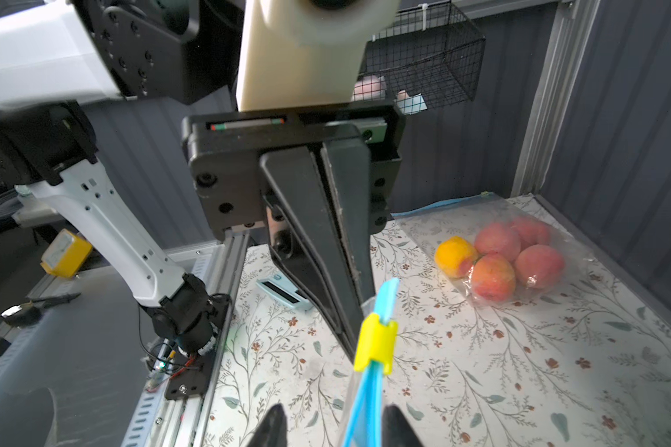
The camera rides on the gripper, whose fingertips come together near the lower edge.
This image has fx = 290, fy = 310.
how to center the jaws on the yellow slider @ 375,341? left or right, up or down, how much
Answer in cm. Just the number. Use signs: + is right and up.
(1.1, 2.7)
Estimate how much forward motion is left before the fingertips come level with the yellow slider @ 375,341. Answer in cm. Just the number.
0.6
